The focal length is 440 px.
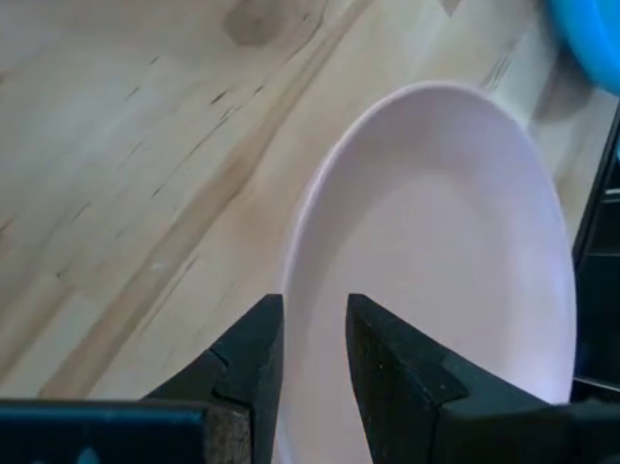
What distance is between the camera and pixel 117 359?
119 mm

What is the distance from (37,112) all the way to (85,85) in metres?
0.015

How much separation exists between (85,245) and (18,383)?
38 millimetres

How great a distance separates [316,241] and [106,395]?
8.6 cm

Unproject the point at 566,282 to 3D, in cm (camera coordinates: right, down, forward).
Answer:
(13.4, 2.7, 24.0)

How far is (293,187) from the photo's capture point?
0.162 meters

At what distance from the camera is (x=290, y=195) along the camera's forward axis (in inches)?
6.33

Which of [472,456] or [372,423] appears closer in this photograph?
[472,456]

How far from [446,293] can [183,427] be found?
20.1 cm

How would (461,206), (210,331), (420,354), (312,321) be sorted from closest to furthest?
(420,354), (210,331), (312,321), (461,206)

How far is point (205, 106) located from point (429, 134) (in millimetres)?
108

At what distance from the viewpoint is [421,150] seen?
206 millimetres

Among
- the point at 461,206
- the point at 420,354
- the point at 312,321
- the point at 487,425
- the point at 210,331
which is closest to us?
the point at 487,425

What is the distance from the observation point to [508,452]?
0.046m

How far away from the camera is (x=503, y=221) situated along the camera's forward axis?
0.801 feet

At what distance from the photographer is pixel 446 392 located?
0.062 metres

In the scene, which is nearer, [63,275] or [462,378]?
[462,378]

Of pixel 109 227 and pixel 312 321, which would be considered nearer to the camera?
pixel 109 227

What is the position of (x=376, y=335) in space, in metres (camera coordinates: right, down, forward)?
(0.012, 0.019, 0.082)

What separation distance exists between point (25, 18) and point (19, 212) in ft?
0.164

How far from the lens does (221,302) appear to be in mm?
141

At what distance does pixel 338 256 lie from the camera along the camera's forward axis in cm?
17.4

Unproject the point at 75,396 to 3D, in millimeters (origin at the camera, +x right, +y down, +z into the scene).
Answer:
(-62, 44, 112)
